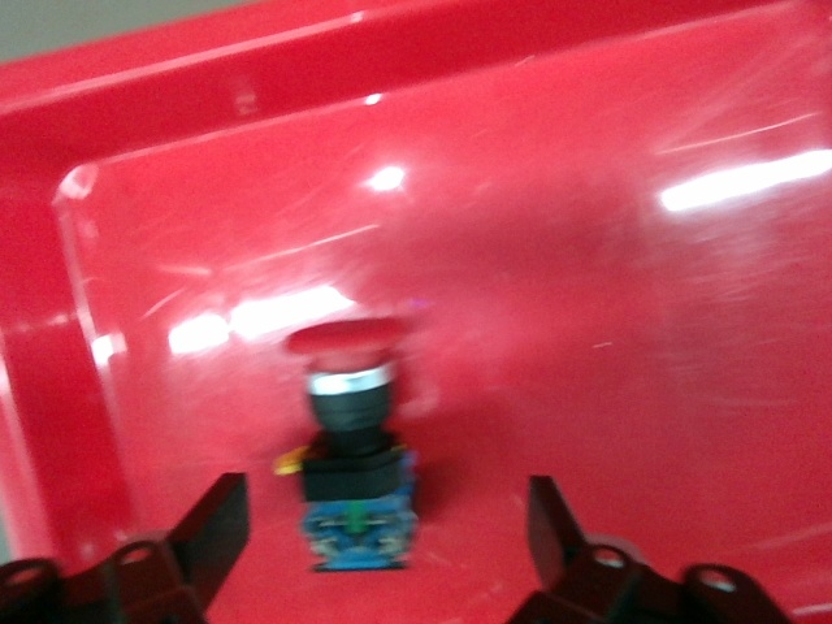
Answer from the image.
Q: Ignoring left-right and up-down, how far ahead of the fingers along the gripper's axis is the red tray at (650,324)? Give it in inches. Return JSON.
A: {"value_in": 0.8}
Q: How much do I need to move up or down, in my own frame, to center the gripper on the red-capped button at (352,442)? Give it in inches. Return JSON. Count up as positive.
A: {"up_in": 0.9}
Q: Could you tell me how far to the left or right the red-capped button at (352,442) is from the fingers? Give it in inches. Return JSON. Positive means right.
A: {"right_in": -0.4}
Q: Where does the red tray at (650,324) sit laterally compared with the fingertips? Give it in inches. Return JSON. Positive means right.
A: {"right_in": 3.7}
